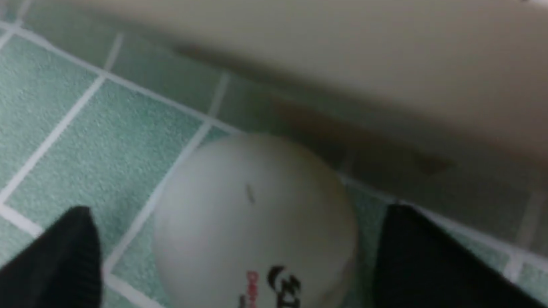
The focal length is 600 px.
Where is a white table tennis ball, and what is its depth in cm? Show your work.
Pixel: (255, 230)
Edges: (154, 233), (357, 233)
Size in pixels = 357 - 154 = 203 px
True size: about 3.8 cm
Depth = focal length * true size / size in pixels = 600 * 3.8 / 203 = 11.2 cm
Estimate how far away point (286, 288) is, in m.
0.104
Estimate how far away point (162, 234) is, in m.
0.113
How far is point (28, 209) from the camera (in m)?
0.170
